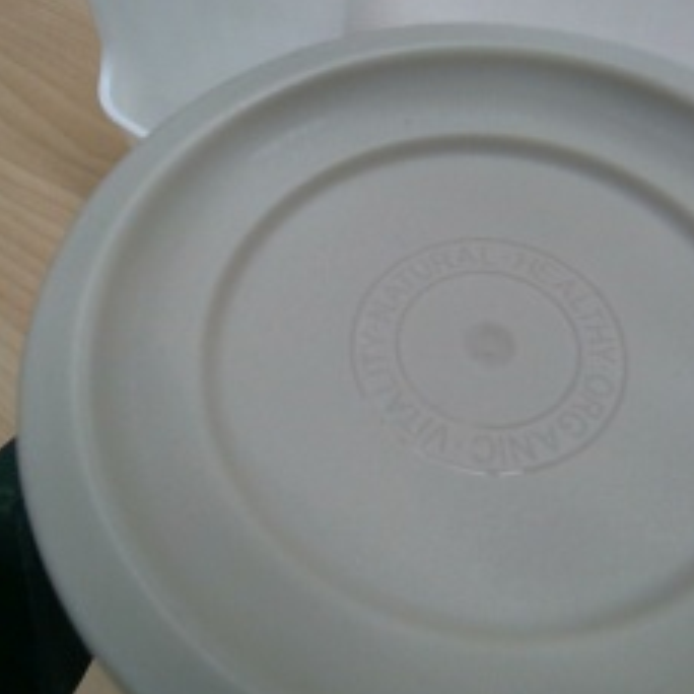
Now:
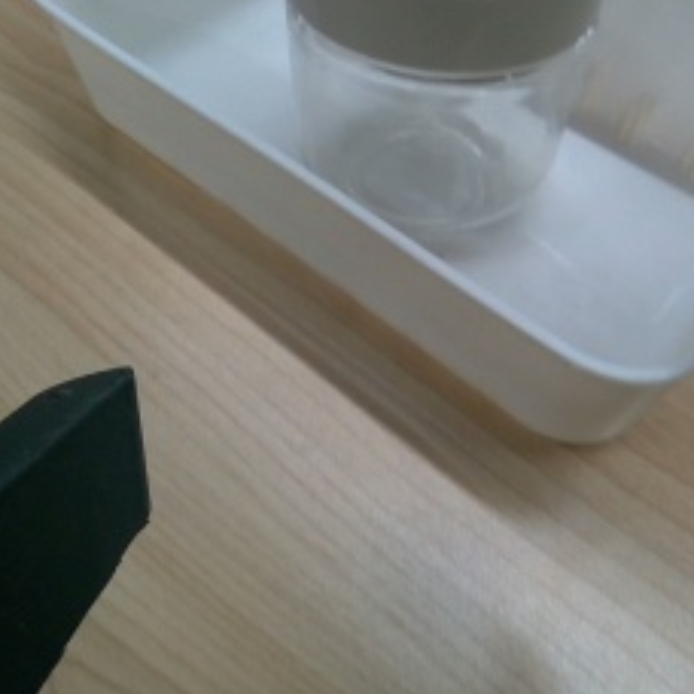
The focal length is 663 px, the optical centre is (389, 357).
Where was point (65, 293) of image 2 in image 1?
hidden
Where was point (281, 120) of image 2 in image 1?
hidden
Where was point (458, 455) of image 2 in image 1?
hidden
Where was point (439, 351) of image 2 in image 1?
hidden
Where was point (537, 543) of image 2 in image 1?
hidden
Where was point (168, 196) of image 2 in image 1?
hidden
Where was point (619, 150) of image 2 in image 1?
hidden
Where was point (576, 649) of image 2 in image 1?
out of view
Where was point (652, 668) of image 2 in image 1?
out of view
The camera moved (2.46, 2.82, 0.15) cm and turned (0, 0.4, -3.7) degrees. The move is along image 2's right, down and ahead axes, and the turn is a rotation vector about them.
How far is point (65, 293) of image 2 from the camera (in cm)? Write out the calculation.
Same point in image 1: hidden, so can't triangulate
Estimated depth ≈ 19.8 cm
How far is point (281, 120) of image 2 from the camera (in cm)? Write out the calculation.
Same point in image 1: hidden, so can't triangulate
Estimated depth ≈ 24.1 cm
